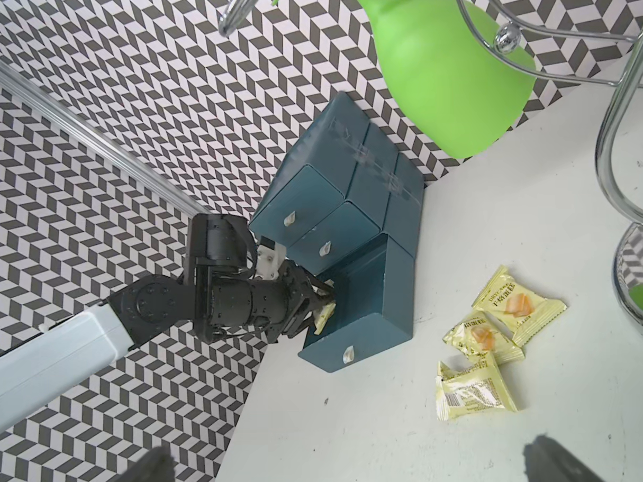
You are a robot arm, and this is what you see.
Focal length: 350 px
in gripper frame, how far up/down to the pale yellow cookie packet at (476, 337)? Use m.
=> Move the gripper 0.141 m down.
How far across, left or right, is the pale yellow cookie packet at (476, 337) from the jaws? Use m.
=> About 0.145 m to the right, I think.
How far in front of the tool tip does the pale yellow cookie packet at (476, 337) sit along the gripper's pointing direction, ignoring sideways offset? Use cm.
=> Estimated 21.7 cm.
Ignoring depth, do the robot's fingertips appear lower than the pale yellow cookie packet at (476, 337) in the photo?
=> Yes.
